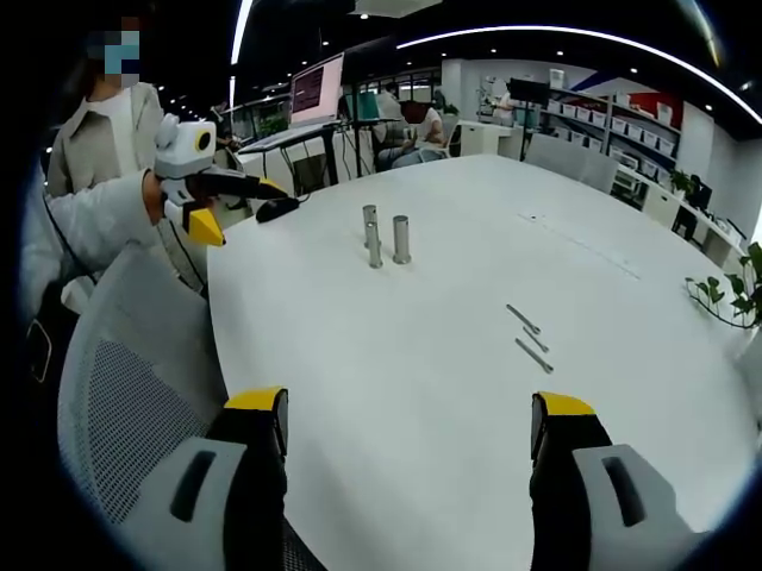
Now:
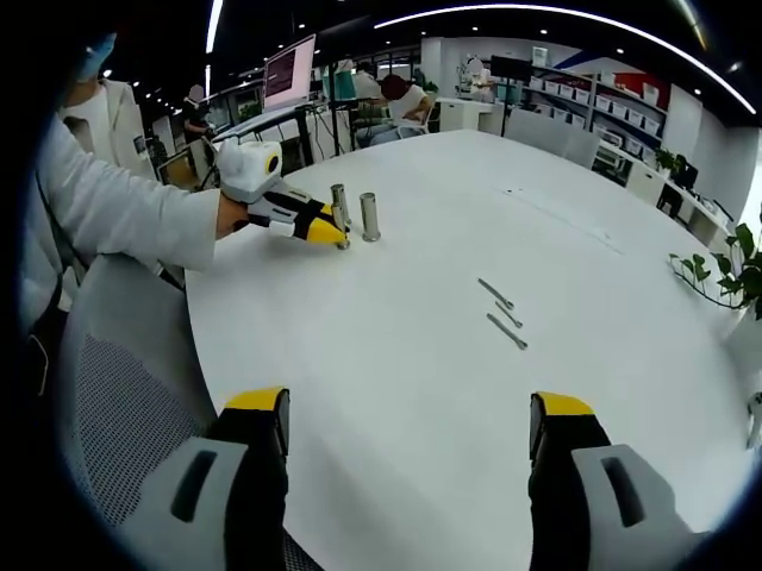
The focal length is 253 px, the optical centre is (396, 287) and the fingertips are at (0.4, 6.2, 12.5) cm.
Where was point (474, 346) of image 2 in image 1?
[502, 369]
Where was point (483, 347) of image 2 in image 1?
[511, 370]
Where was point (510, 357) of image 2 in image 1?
[531, 377]
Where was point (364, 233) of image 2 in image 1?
[395, 255]
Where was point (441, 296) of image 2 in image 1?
[470, 320]
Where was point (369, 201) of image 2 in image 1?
[402, 224]
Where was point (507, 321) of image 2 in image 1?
[534, 345]
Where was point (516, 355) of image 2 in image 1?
[540, 377]
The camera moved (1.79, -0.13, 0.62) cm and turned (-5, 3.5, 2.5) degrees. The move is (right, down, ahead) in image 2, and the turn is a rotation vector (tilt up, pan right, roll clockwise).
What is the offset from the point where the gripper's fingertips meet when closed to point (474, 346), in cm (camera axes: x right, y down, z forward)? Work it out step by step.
Same point in image 1: (502, 369)
Lens distortion: too large to triangulate
Estimated depth ≈ 22.1 cm
Right of the camera ≈ 7.2 cm
Down from the camera ≈ 5.4 cm
Offset = (right, down, depth) − fingertips = (7.2, 5.4, 22.1) − (0.4, 6.2, 12.5) = (6.8, -0.8, 9.6) cm
If I closed now, would that point be between the fingertips? no
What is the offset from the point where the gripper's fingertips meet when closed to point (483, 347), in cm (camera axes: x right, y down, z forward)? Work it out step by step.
Same point in image 1: (511, 370)
Lens distortion: too large to triangulate
Estimated depth ≈ 21.9 cm
Right of the camera ≈ 8.1 cm
Down from the camera ≈ 5.5 cm
Offset = (right, down, depth) − fingertips = (8.1, 5.5, 21.9) − (0.4, 6.2, 12.5) = (7.7, -0.7, 9.4) cm
If I closed now, would that point be between the fingertips? no
